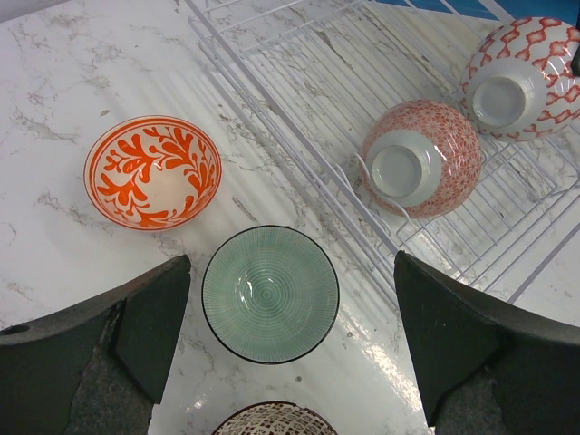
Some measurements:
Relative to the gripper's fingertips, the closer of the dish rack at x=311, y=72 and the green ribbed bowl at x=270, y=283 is the green ribbed bowl.
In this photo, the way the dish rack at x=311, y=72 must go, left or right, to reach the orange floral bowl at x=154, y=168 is left.
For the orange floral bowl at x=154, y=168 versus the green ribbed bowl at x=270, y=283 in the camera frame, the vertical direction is up.
